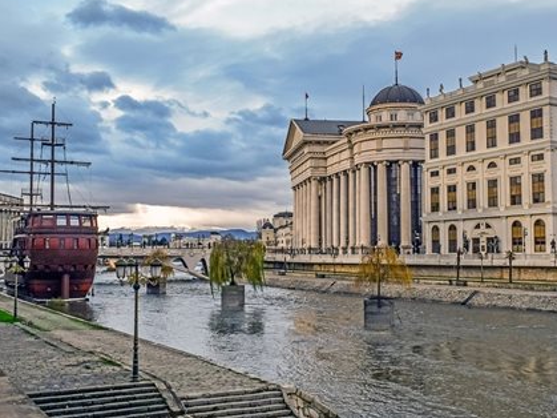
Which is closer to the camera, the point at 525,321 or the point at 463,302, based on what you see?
the point at 525,321

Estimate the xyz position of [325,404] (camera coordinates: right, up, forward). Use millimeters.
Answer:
(1492, -6238, 22442)

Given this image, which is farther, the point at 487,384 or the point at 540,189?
the point at 540,189

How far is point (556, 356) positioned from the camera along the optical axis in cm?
3295

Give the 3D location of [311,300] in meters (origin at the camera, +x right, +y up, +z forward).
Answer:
(3.44, -9.40, 72.51)

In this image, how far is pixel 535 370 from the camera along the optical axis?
29.3 meters

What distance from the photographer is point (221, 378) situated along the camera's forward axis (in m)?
22.6

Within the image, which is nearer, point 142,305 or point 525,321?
point 525,321

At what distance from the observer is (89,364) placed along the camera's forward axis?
2477 cm

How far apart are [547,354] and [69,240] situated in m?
50.6

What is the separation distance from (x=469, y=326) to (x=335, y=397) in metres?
23.4

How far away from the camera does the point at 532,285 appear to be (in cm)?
6127

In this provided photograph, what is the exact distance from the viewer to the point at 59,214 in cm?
7165

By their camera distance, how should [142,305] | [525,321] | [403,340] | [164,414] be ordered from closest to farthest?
[164,414] < [403,340] < [525,321] < [142,305]

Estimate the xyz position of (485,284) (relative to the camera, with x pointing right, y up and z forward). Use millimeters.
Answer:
(20059, -7268, 67496)

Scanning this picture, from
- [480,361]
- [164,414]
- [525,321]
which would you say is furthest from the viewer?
[525,321]

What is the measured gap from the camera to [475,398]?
2375 centimetres

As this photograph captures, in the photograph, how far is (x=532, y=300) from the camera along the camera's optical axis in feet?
182

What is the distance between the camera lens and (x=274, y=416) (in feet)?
63.4

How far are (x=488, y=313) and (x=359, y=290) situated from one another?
24152 mm

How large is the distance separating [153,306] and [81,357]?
42290 millimetres

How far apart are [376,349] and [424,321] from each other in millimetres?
13800

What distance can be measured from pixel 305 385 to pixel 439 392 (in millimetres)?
4936
